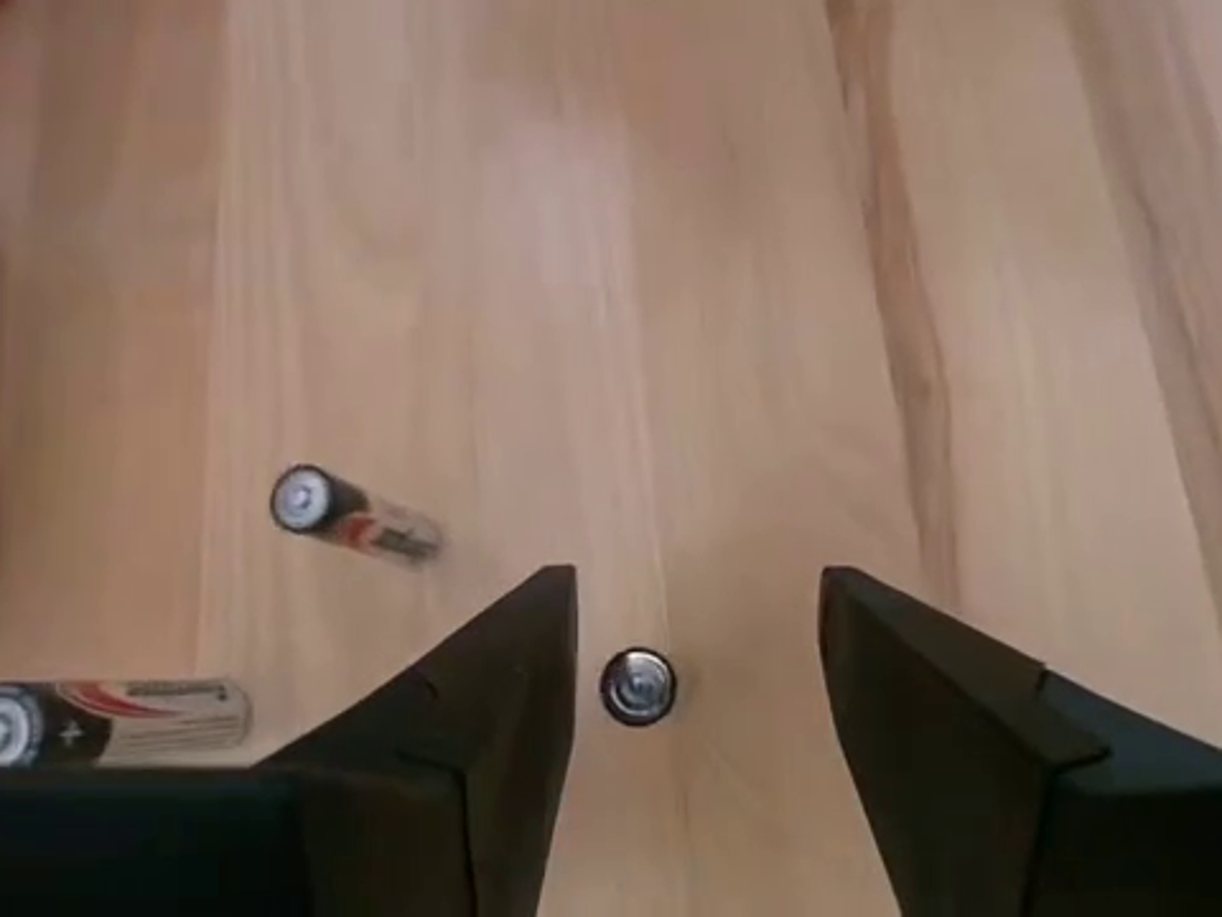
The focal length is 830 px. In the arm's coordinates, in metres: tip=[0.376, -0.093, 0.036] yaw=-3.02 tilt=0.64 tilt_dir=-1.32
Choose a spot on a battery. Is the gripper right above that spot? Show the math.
Battery: at (29, 724)
Going straight down, the gripper lands at: (713, 636)
Gap right in the image: about -0.089 m
Gap up in the image: about -0.014 m
Image right, in the arm's axes = (cos(yaw), sin(yaw)) = (cos(-3.02), sin(-3.02)) = (-0.993, -0.121)
Image up, in the arm's axes = (-sin(yaw), cos(yaw)) = (0.121, -0.993)
Move = gap right * image right + gap up * image up = -0.089 * (-0.993, -0.121) + (-0.014) * (0.121, -0.993) = (0.087, 0.025) m
New position = tip + move = (0.376, -0.093) + (0.087, 0.025) = (0.463, -0.068) m
Distance to move = sqrt(0.087^2 + 0.025^2) = 0.091 m
Lined up (within 0.02 m)? 0.091 >= 0.02, so no
